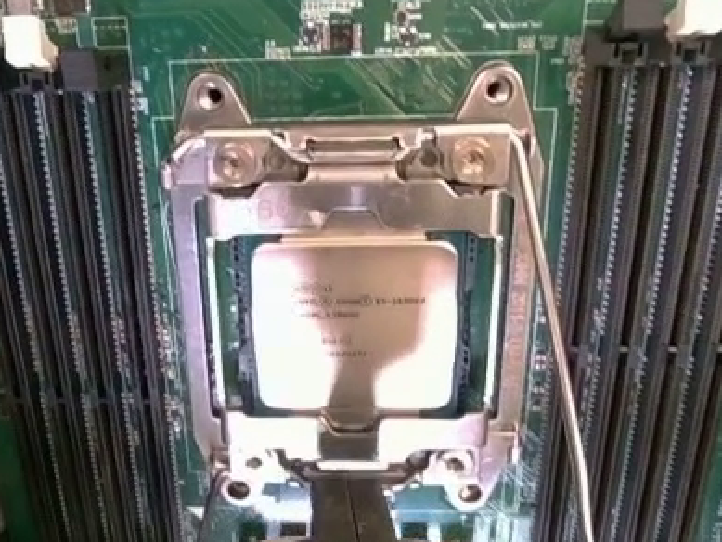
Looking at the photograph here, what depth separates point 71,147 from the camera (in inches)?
5.69

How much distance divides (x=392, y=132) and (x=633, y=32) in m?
0.044

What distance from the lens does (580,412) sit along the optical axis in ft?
0.549

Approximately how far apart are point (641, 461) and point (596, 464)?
0.010m

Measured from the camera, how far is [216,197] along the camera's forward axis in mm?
144

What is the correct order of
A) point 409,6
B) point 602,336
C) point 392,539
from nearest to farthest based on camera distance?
point 392,539 < point 409,6 < point 602,336

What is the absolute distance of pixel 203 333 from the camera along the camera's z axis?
161mm

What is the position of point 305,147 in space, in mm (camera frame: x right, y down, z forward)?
(-11, -24, 143)

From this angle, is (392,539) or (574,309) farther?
(574,309)

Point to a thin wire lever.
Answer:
[563,366]

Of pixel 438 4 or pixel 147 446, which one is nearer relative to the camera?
pixel 438 4

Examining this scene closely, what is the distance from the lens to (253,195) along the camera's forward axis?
0.473 ft

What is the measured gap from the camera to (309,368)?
0.516ft

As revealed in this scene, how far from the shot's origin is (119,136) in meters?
0.144

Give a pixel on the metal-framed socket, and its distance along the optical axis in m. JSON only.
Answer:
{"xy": [195, 307], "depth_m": 0.159}

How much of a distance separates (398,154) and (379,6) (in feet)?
0.091

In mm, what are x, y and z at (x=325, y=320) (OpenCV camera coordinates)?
(-8, 10, 153)

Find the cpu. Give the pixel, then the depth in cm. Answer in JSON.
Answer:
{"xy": [351, 329], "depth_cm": 15.4}

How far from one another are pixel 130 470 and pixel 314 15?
0.113m

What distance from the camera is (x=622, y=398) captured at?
0.545 ft
